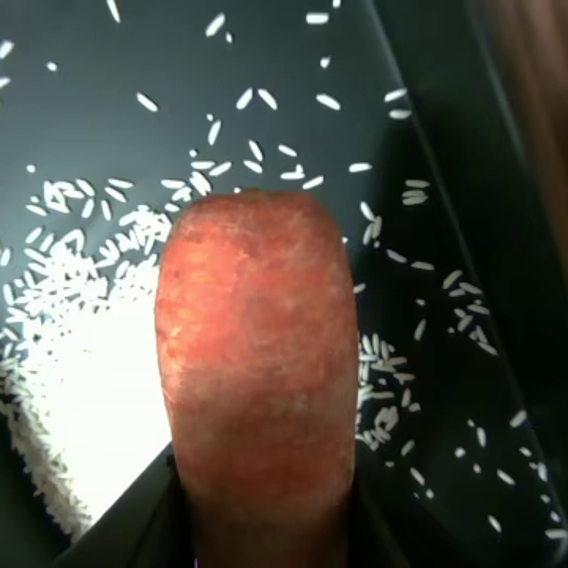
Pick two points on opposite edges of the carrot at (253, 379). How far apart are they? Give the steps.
Actual size: about 2.7 cm
Opposite edges: (163, 379), (355, 379)
Apparent size = 355 - 163 = 192 px
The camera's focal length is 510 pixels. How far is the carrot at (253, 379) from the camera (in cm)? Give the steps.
Distance = focal length * actual size / apparent size = 510 * 2.7 / 192 = 7.2 cm
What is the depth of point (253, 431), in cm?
6.8
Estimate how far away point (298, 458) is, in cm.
7.0
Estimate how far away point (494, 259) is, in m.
0.148
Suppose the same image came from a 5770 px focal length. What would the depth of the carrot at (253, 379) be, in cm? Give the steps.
Distance = focal length * actual size / apparent size = 5770 * 2.7 / 192 = 81.1 cm
